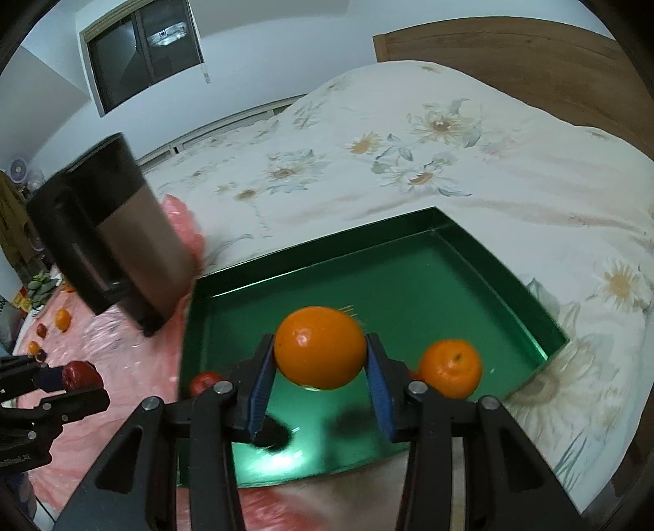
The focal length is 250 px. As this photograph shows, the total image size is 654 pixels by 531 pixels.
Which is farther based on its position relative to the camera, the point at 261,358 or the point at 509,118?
the point at 509,118

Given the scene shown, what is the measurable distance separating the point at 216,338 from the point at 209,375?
7.0 cm

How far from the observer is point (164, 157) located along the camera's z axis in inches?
61.64

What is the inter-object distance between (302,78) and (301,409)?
207.1 centimetres

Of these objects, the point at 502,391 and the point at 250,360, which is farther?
the point at 502,391

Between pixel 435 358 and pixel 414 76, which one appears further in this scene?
pixel 414 76

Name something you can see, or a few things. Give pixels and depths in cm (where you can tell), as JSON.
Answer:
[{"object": "wooden headboard", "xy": [531, 57]}, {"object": "green tray", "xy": [409, 278], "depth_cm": 24.2}, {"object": "floral bedspread", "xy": [429, 163], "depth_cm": 40.2}]

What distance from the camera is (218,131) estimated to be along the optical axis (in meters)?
1.60

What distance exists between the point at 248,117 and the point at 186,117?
19.33 inches

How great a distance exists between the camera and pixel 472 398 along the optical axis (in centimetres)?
14.2

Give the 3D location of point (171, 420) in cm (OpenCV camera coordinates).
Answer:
(-4.9, 4.8, 6.2)

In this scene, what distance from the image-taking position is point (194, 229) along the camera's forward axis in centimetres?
39.4

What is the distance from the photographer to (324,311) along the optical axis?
10.8 centimetres

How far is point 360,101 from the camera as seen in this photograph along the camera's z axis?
592mm

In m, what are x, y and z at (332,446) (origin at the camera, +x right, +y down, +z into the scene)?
(0.009, 0.116, 0.141)

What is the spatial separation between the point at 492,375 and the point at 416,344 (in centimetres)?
7.0

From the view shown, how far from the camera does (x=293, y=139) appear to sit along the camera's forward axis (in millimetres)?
693

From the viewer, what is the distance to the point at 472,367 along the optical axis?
0.13 meters
